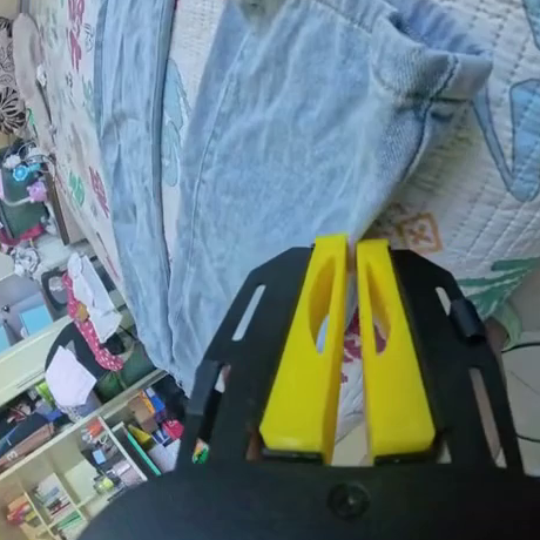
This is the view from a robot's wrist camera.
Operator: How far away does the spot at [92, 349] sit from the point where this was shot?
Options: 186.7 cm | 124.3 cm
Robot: 186.7 cm
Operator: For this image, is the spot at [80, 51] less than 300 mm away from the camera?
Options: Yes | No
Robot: No
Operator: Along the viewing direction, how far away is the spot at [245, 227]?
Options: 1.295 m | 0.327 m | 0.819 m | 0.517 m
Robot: 0.327 m
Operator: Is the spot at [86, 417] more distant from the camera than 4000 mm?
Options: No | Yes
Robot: No
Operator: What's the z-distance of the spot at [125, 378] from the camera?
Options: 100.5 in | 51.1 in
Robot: 100.5 in
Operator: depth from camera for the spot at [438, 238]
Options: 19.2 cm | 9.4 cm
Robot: 19.2 cm
